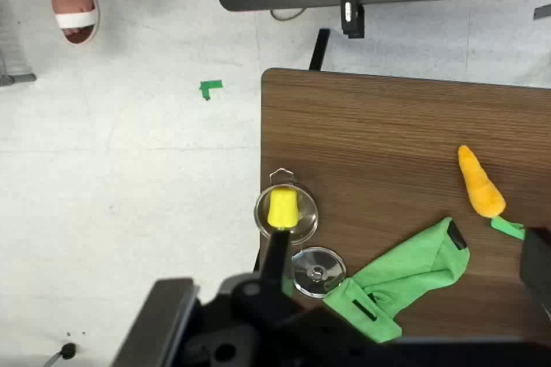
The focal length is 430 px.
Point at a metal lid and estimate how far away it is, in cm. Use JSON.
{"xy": [320, 271], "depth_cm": 70.6}
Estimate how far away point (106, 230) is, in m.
1.762
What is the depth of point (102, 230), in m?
1.764
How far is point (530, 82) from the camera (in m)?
1.321
